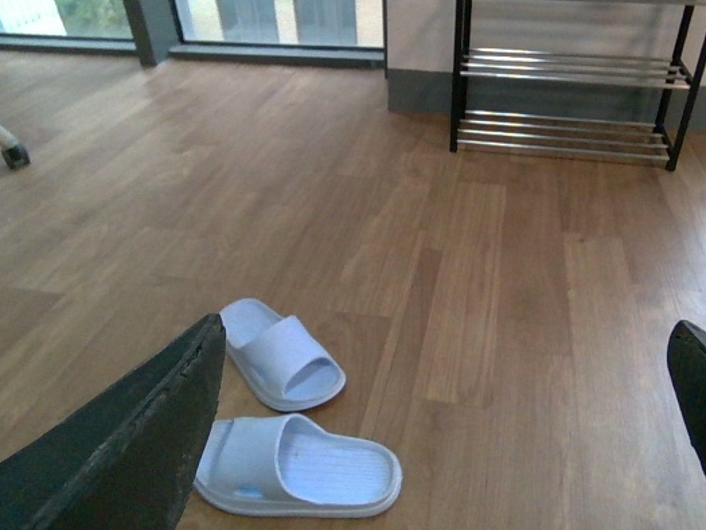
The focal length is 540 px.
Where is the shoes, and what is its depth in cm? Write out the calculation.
Position in the image: (284, 353)
Opposite edges: (246, 381), (306, 328)
Size in pixels = √((306 - 246)² + (381 - 328)²) = 80 px
Physical size ≈ 9.9 cm
Distance = focal length · physical size / size in pixels = 540 · 9.9 / 80 = 66.8 cm
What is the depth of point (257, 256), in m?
0.945
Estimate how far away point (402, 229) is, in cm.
100.1
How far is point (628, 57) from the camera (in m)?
1.276
